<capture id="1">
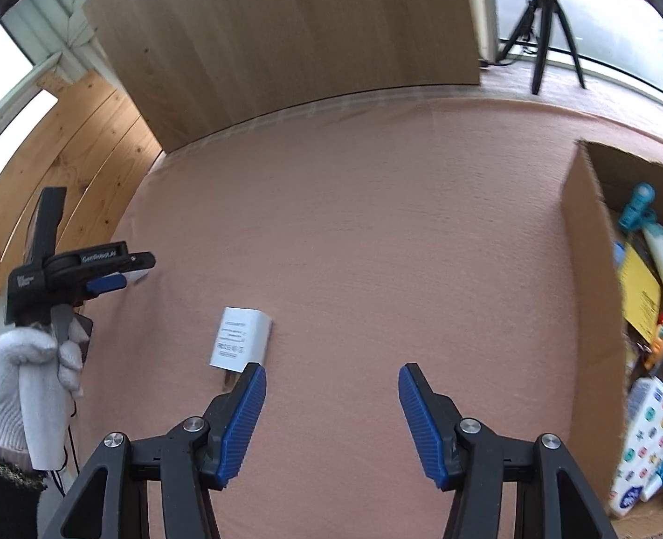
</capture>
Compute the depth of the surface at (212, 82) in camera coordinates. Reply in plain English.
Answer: The depth is 334 millimeters.
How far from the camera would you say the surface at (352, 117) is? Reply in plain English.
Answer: I'd estimate 302 millimeters.
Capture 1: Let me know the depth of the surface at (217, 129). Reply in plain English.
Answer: The surface at (217, 129) sits about 401 millimeters away.
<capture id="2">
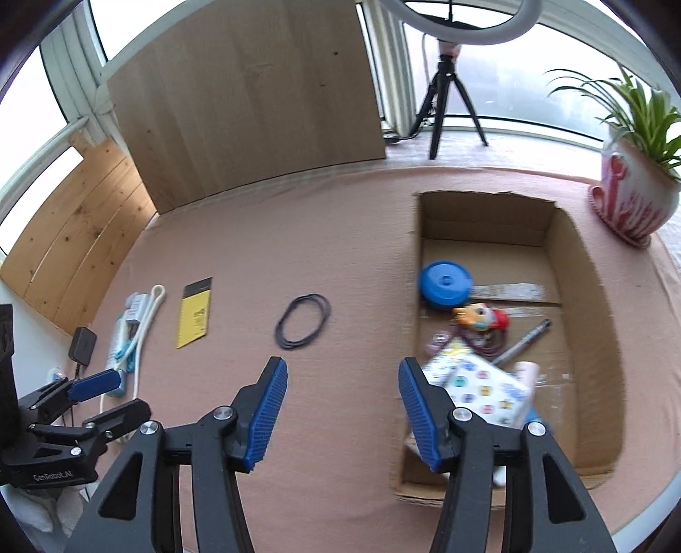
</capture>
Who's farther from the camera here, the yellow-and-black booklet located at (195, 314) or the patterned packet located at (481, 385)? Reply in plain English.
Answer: The yellow-and-black booklet, by depth.
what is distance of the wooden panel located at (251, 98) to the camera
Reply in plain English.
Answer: Its depth is about 332 millimeters.
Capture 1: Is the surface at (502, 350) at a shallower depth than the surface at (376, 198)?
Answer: Yes.
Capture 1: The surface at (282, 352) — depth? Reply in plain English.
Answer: Depth: 194 millimeters.
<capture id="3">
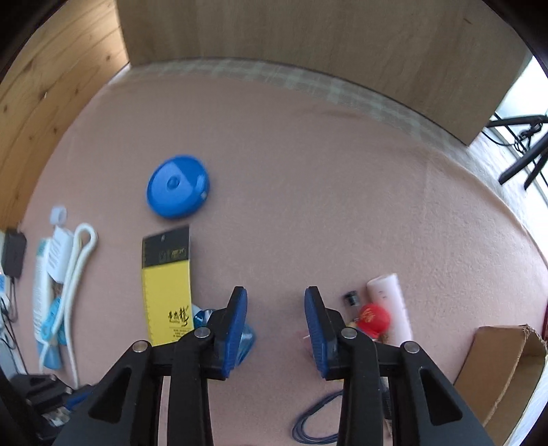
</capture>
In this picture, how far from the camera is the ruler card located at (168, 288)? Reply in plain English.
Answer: 118 millimeters or so.
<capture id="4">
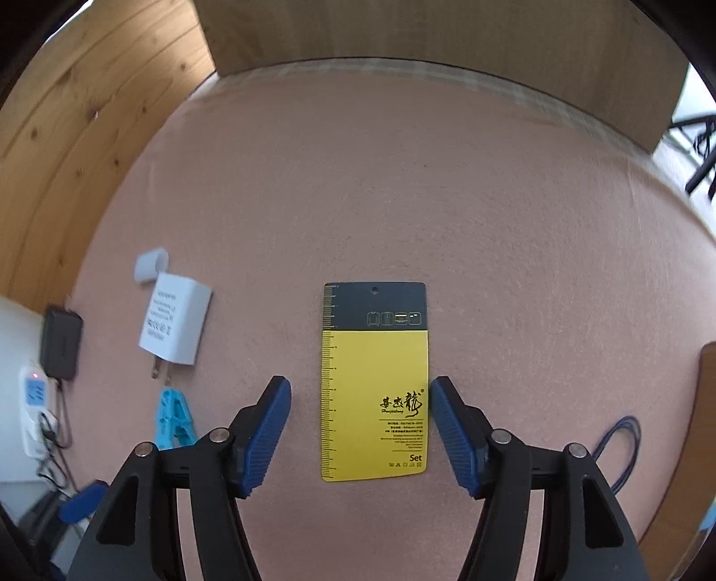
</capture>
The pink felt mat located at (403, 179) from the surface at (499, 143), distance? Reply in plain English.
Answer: Just about 83 millimeters.
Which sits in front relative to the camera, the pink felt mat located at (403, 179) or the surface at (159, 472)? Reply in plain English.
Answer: The surface at (159, 472) sits closer.
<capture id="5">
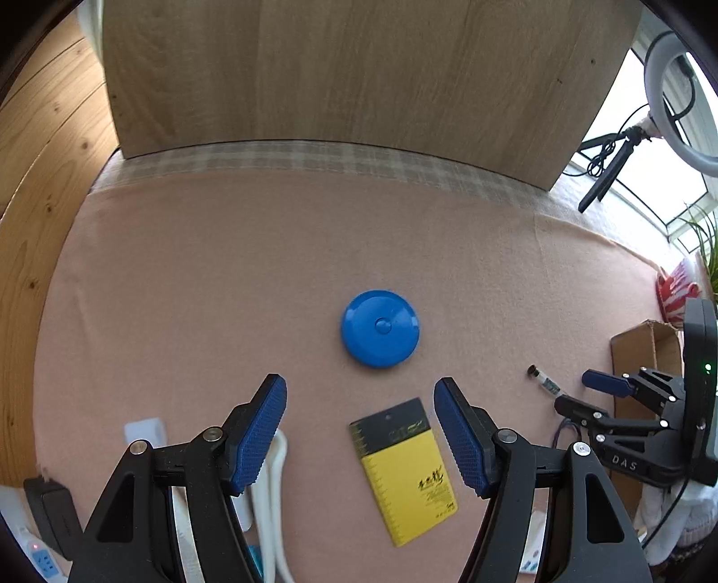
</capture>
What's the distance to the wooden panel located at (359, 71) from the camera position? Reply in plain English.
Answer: The depth is 210 millimeters.
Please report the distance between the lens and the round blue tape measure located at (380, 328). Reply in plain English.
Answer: Looks like 193 millimeters.
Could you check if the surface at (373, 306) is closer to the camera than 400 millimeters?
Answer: Yes.
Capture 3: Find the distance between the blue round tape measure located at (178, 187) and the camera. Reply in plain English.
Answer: The depth is 131 millimeters.
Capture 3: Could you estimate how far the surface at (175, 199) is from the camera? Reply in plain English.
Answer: Roughly 129 millimeters from the viewpoint.
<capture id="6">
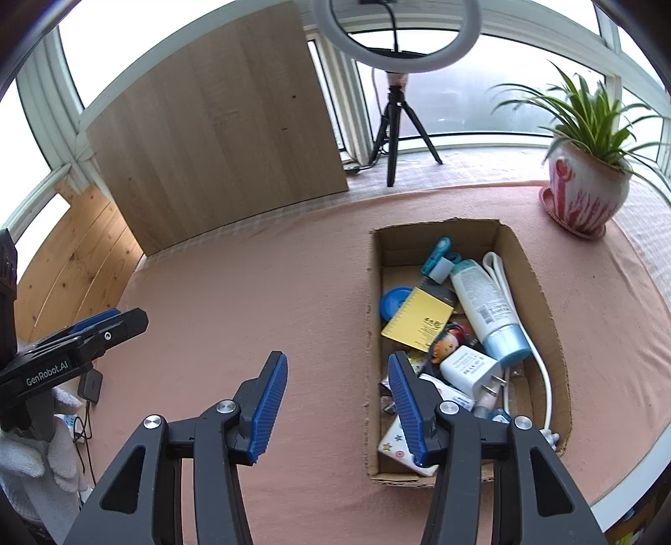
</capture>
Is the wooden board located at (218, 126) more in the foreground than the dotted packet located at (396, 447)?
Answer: No.
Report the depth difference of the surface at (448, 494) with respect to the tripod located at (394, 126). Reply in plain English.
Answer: -338 millimeters, approximately.
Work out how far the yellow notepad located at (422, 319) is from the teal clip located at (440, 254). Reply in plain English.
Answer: Approximately 81 millimeters.
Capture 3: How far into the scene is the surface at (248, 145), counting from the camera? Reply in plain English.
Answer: Around 156 millimeters.
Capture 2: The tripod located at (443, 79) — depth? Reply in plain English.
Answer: Approximately 284 millimeters.
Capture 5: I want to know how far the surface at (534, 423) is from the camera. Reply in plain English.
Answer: Somewhere near 199 millimeters.
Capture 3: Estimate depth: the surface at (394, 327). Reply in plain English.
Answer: It's 107 millimeters away.
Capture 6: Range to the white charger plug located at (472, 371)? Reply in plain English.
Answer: Looks like 179 millimeters.
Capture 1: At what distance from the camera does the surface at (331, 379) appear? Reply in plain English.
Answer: Around 175 millimeters.
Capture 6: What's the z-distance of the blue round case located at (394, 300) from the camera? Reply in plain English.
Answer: 266 millimeters.
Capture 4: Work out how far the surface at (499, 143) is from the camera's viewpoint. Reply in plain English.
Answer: Depth: 153 millimeters.
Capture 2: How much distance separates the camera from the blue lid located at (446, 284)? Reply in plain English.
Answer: It's roughly 205 millimeters from the lens.
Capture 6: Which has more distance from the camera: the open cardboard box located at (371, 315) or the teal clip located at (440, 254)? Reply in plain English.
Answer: That's the teal clip.
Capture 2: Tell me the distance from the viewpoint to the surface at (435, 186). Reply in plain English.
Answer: Maybe 319 millimeters.
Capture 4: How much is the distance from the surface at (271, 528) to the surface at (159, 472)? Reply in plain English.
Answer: That's roughly 102 millimeters.
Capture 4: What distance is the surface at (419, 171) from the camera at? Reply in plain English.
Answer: The camera is 154 millimeters from the surface at (419, 171).
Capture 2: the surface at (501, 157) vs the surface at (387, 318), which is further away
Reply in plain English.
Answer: The surface at (501, 157) sits farther back.
